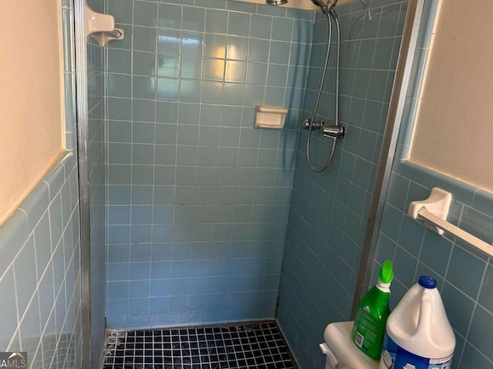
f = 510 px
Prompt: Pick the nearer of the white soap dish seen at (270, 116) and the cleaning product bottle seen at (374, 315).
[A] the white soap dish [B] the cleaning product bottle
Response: [B] the cleaning product bottle

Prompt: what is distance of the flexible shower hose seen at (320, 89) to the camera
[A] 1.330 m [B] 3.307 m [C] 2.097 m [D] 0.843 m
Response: [C] 2.097 m

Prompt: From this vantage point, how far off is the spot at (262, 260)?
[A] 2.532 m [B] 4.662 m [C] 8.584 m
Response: [A] 2.532 m

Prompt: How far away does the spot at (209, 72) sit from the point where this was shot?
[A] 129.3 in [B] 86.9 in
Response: [B] 86.9 in

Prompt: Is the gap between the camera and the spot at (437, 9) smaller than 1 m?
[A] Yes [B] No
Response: [B] No

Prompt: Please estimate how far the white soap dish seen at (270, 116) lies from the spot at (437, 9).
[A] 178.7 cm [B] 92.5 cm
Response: [B] 92.5 cm

